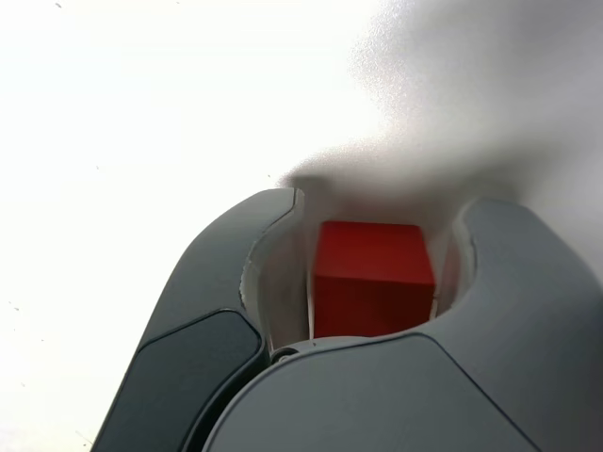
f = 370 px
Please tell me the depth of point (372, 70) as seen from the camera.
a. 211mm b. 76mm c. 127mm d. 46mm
c
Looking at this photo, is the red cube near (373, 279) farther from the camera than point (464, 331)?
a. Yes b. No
a
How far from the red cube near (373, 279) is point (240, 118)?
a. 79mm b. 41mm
a
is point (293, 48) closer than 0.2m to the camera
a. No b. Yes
b
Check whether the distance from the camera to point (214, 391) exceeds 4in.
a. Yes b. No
b
